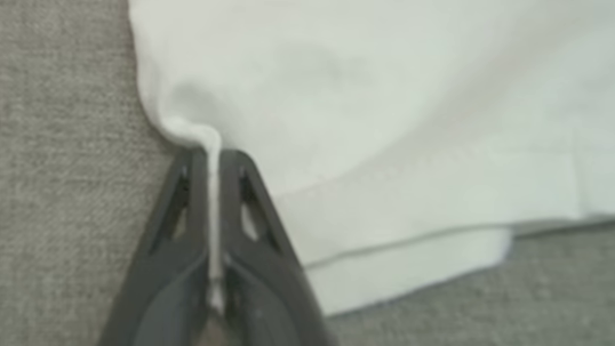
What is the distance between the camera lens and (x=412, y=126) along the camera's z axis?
11.0 centimetres

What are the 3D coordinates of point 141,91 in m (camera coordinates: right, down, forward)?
(-0.030, -0.014, 0.097)

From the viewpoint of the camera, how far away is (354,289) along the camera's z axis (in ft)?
0.312

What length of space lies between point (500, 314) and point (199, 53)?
0.070 meters

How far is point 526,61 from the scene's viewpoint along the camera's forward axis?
11.8cm

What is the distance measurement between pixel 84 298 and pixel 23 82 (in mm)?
39

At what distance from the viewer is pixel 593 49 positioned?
122mm

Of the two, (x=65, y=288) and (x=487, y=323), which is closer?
(x=65, y=288)

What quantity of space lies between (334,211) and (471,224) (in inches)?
0.93

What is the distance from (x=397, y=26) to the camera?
0.119m

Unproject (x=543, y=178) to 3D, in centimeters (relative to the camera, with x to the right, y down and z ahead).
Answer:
(4.2, 0.1, 10.8)

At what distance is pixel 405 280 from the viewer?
9.8 cm

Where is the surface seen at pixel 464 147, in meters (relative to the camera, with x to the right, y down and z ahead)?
(0.028, -0.005, 0.106)

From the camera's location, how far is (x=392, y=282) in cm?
9.7

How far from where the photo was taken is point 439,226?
0.327 ft

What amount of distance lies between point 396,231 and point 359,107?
25 mm

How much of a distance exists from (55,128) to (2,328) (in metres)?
0.033

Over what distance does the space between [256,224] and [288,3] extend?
5.0cm

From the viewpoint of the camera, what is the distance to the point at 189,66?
100mm
